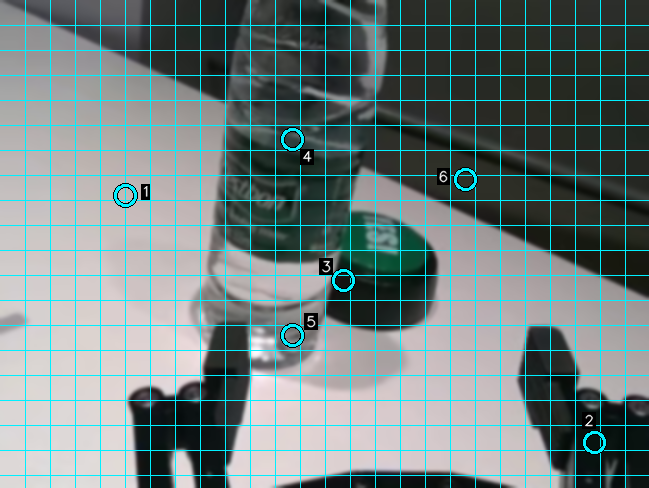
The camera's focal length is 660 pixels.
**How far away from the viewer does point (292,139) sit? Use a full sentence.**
From where the picture was taken, point (292,139) is about 25.9cm away.

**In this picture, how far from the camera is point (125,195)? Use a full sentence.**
The distance between the lens and point (125,195) is 44.4cm.

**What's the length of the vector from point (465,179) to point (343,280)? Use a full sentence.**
The 3D distance between point (465,179) and point (343,280) comes to 69.7cm.

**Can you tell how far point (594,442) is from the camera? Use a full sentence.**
Point (594,442) appears at a camera distance of 13.4cm.

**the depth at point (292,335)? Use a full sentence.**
Point (292,335) lies at roughly 32.0cm from the camera.

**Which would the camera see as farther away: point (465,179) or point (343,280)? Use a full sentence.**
Between point (465,179) and point (343,280), the greater distance from the camera belongs to point (465,179).

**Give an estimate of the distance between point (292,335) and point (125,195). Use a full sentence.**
distance from point (292,335) to point (125,195) is roughly 18.7cm

